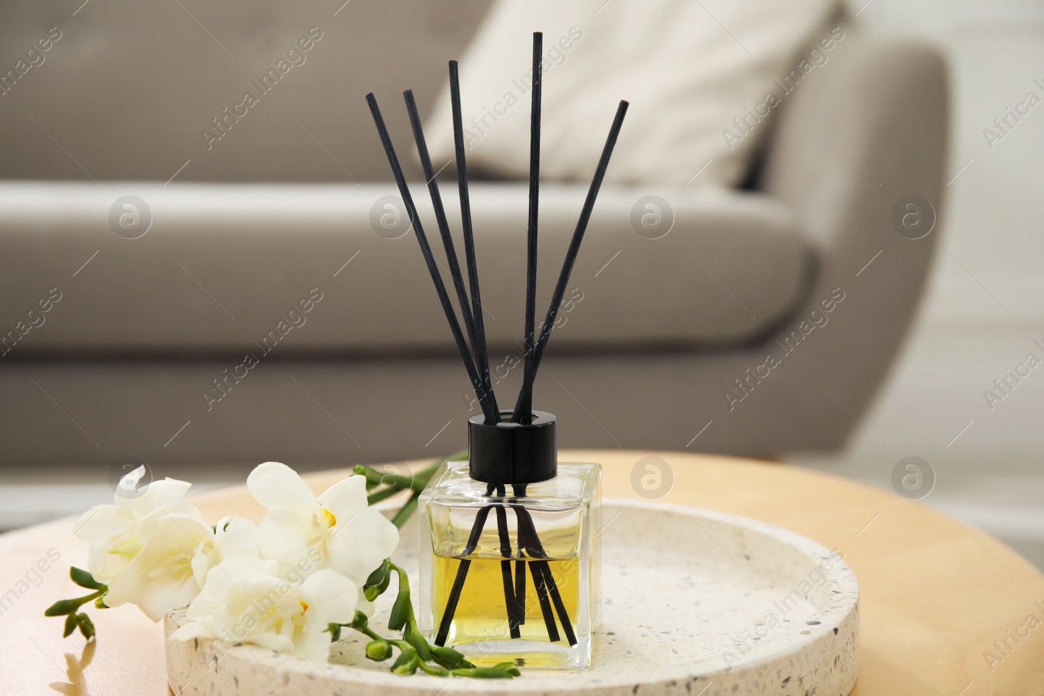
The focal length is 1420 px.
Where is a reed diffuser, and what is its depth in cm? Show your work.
Pixel: (513, 450)
Edges: (455, 64), (523, 664)
Size in the image = sqrt((523 - 455)^2 + (664 - 64)^2) = 604 px
Physical size ≈ 20.1 cm
Distance from the camera = focal length * physical size / size in the image = 1420 * 20.1 / 604 = 47.3 cm
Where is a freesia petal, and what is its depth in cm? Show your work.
Pixel: (363, 543)
Edges: (338, 569), (385, 518)
Size in the image = sqrt((385 - 338)^2 + (569 - 518)^2) = 69 px
Physical size ≈ 2.2 cm
Distance from the camera = focal length * physical size / size in the image = 1420 * 2.2 / 69 = 45.3 cm
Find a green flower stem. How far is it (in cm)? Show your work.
Pixel: (414, 636)
Edges: (365, 588), (509, 678)
Size in the image = sqrt((509 - 365)^2 + (678 - 588)^2) = 170 px
Physical size ≈ 5.3 cm
Distance from the camera = focal length * physical size / size in the image = 1420 * 5.3 / 170 = 44.3 cm
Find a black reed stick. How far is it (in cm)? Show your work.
Pixel: (530, 235)
Edges: (524, 423), (537, 31)
Size in the image = sqrt((537 - 524)^2 + (423 - 31)^2) = 392 px
Physical size ≈ 13.1 cm
Distance from the camera = focal length * physical size / size in the image = 1420 * 13.1 / 392 = 47.5 cm
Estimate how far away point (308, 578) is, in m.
0.438
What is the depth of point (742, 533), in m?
0.560
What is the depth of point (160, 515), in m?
0.459
